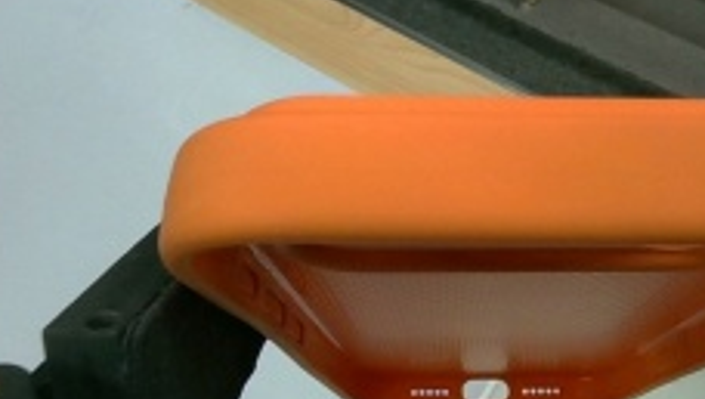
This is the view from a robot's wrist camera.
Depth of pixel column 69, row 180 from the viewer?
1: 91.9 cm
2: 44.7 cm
2: 44.7 cm
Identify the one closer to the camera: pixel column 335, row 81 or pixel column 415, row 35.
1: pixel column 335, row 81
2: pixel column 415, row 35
1: pixel column 335, row 81
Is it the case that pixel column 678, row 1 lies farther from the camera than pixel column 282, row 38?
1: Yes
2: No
1: Yes
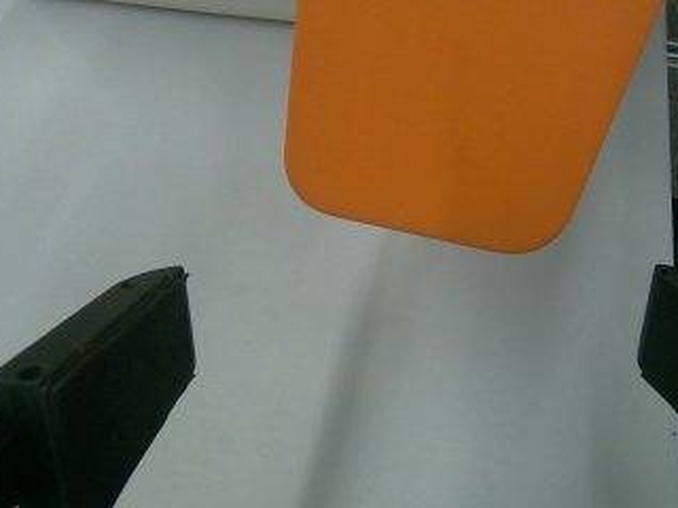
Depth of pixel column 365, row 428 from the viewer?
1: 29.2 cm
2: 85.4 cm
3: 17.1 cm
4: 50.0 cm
3: 17.1 cm
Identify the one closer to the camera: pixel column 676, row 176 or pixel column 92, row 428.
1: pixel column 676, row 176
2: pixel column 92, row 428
2: pixel column 92, row 428
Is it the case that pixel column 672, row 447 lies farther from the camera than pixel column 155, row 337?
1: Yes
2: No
1: Yes
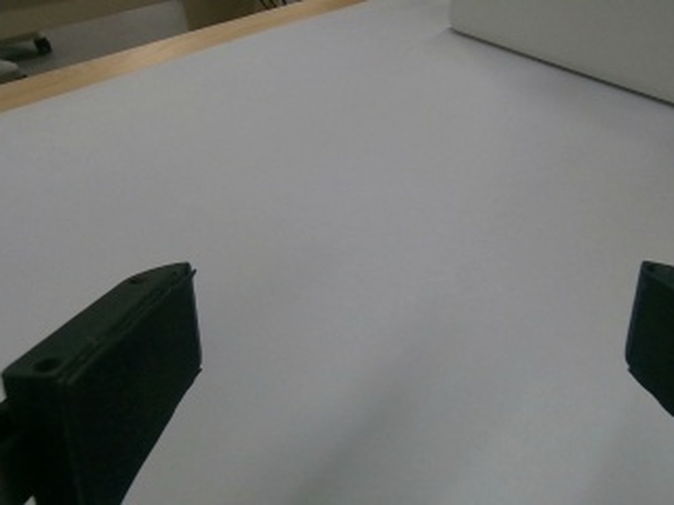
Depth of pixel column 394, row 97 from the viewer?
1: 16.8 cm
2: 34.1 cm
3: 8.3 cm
2: 34.1 cm
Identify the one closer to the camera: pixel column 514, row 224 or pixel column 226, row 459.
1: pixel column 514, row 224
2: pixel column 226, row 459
2: pixel column 226, row 459
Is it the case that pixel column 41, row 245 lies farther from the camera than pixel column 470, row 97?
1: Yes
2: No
2: No
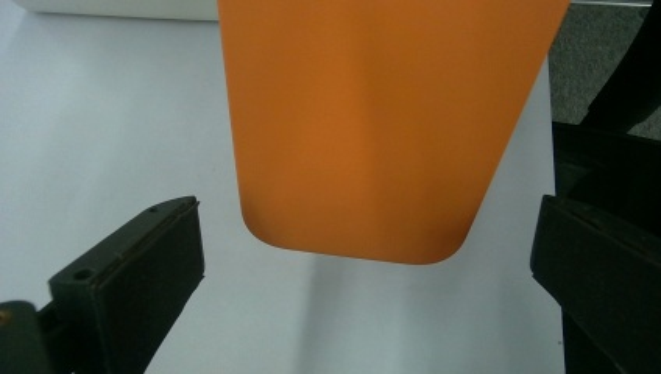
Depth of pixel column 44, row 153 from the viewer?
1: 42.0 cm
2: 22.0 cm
2: 22.0 cm
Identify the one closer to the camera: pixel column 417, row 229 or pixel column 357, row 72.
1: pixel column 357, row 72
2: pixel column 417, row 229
1: pixel column 357, row 72
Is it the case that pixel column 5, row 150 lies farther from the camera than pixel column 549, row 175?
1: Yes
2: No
1: Yes
